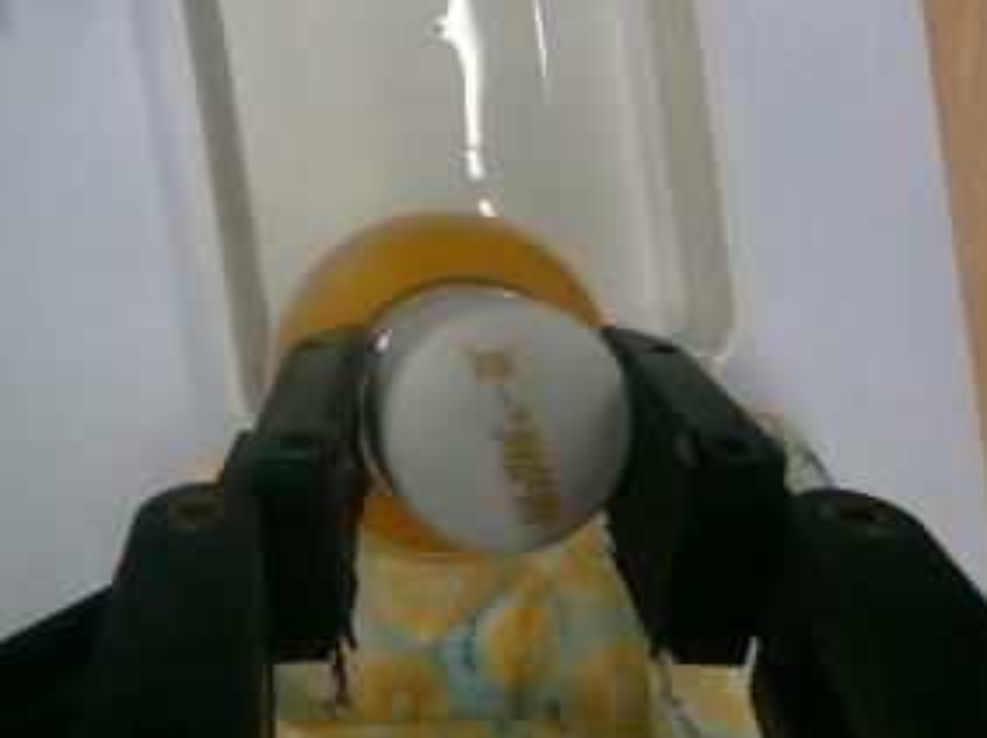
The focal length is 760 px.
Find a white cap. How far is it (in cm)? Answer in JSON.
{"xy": [495, 396], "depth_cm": 8.9}
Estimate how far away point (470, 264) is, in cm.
13.2
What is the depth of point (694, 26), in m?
0.304
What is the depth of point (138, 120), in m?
0.294
